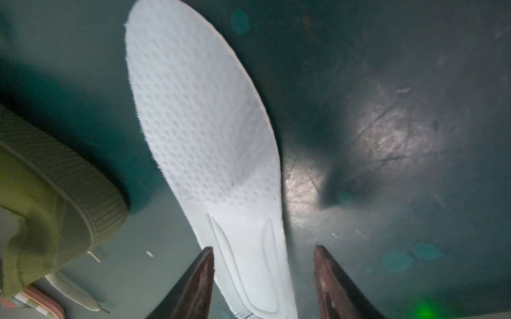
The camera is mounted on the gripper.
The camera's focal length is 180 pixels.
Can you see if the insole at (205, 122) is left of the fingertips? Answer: yes
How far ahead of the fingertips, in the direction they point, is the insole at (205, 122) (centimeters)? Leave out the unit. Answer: 4.2
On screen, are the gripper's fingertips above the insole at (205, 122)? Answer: no
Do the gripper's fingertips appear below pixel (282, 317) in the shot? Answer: no
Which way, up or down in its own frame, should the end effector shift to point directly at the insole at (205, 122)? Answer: up
